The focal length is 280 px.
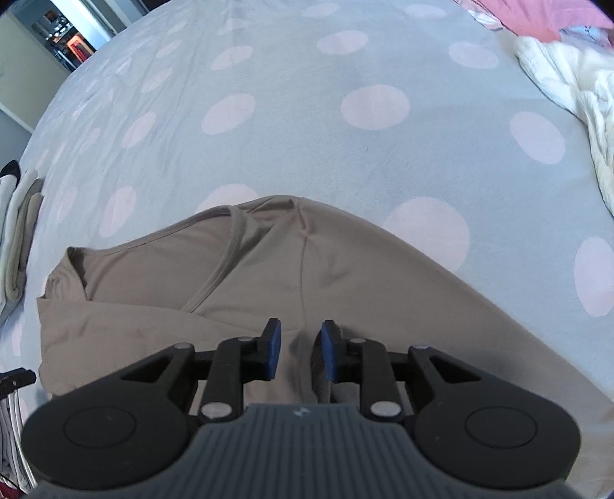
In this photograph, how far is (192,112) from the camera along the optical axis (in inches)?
13.37

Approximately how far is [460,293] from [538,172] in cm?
15.3

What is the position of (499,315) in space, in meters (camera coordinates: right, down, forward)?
(0.146, 0.041, 0.171)

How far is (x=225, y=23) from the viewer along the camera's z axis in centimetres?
43.9

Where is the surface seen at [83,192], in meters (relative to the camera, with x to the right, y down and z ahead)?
(-0.359, -0.111, 0.366)

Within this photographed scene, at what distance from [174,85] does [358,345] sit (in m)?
0.49

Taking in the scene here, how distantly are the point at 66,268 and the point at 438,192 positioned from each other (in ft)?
1.47

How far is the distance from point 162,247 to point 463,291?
27.6 cm

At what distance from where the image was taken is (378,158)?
9.44 inches

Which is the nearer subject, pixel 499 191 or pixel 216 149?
pixel 499 191

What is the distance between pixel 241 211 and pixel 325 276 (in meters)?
0.09

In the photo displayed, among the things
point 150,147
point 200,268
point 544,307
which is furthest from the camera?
point 150,147

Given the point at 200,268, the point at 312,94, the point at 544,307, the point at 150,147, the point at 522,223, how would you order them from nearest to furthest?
1. the point at 544,307
2. the point at 522,223
3. the point at 200,268
4. the point at 312,94
5. the point at 150,147

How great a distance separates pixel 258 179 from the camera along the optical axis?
0.27 metres

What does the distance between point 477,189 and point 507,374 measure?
15.2 centimetres

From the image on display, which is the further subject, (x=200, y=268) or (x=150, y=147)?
(x=150, y=147)

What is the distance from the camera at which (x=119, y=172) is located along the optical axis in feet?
1.13

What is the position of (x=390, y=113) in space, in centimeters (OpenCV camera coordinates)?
(9.0, -14.6, 25.2)

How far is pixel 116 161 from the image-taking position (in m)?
0.36

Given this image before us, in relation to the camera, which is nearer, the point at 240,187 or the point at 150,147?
the point at 240,187

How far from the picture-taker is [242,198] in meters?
0.27

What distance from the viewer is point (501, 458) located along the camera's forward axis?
0.04m

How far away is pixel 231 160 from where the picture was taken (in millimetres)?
286
